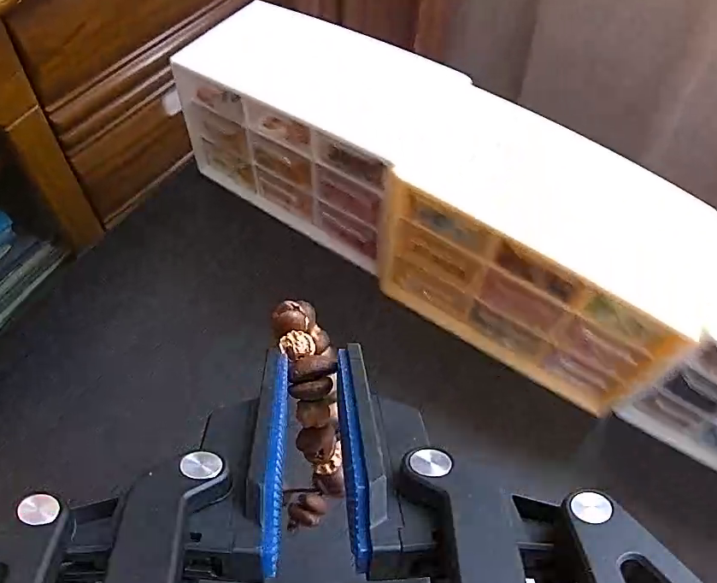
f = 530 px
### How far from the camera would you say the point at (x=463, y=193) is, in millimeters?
262 mm.

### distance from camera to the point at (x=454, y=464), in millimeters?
80 mm.

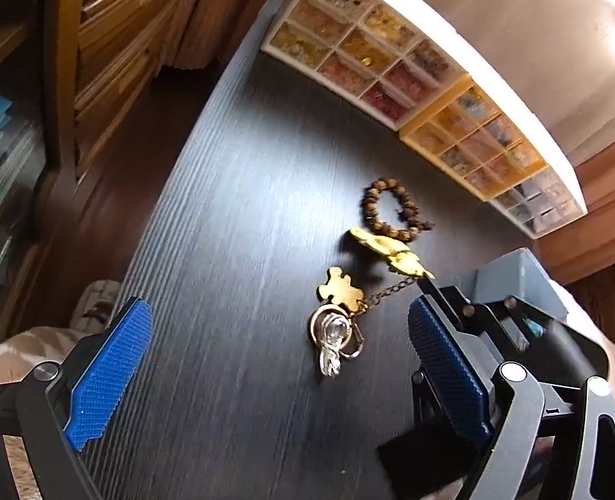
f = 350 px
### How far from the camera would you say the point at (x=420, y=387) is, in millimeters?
200 mm.

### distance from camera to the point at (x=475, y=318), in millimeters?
194 mm.

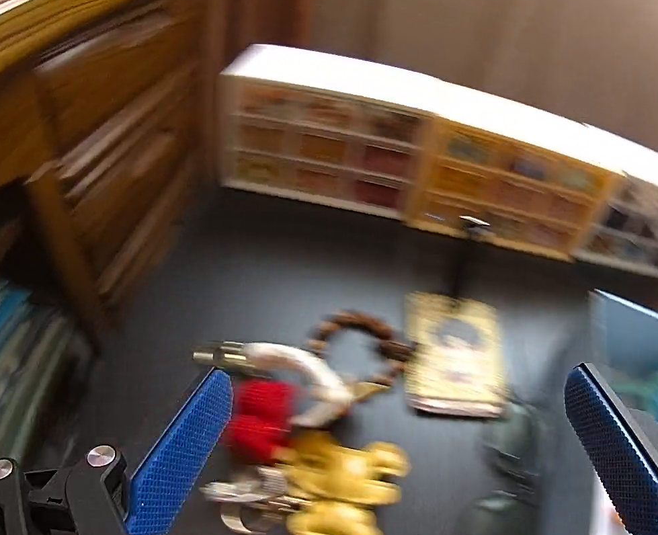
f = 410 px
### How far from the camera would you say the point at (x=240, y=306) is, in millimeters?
300 mm.

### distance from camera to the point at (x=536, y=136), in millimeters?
320 mm.

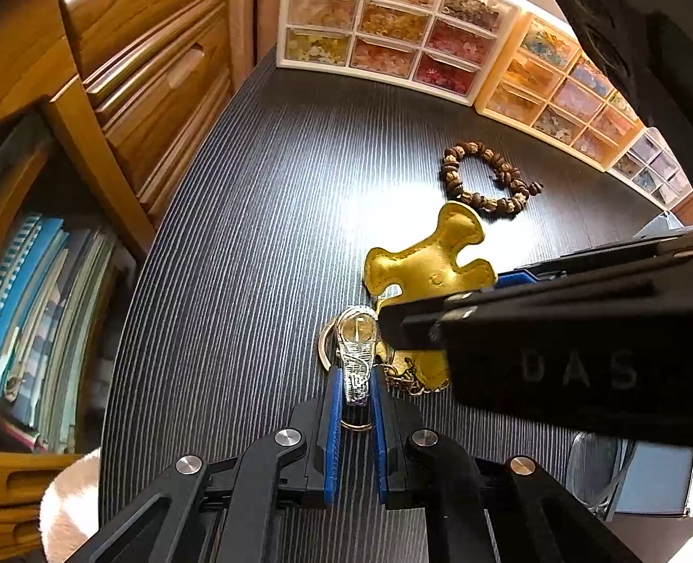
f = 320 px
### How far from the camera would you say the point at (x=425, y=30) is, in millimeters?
193 mm.

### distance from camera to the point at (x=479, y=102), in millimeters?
240 mm.

